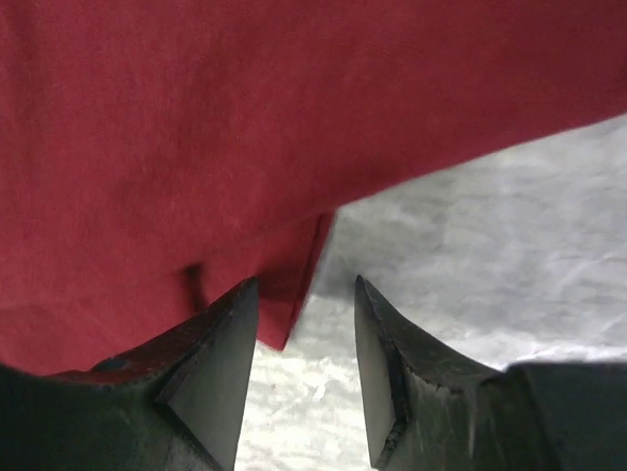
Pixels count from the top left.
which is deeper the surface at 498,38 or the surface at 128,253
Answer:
The surface at 128,253.
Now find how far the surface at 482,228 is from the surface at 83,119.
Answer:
0.131m.
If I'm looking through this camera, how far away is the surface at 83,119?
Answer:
0.136m.
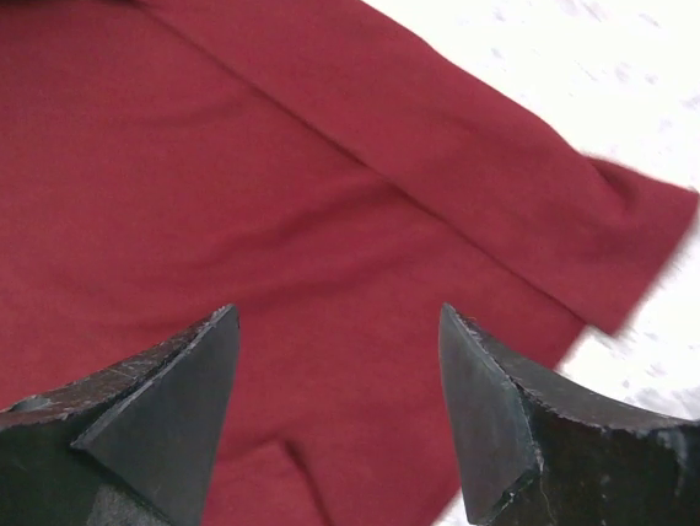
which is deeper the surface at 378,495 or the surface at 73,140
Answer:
The surface at 73,140.
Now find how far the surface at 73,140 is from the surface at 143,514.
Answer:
0.302m.
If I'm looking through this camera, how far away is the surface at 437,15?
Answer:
0.286m.
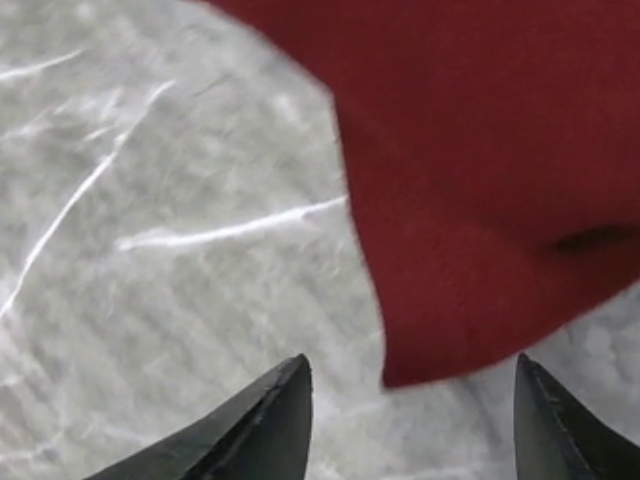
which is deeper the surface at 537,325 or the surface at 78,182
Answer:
The surface at 78,182.
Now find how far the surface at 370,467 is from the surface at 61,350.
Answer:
0.099m.
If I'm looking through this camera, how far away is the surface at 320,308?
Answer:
0.189m.
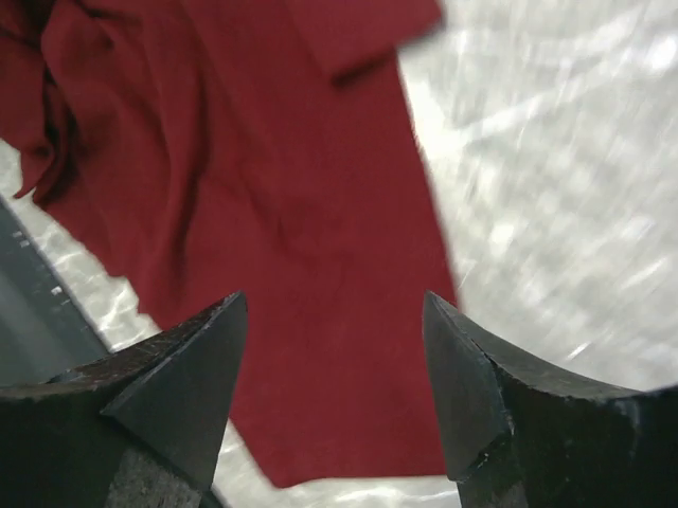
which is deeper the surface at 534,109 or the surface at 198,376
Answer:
The surface at 534,109.
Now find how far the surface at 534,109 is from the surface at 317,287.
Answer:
0.185m.
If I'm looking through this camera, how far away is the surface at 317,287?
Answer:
0.296m.
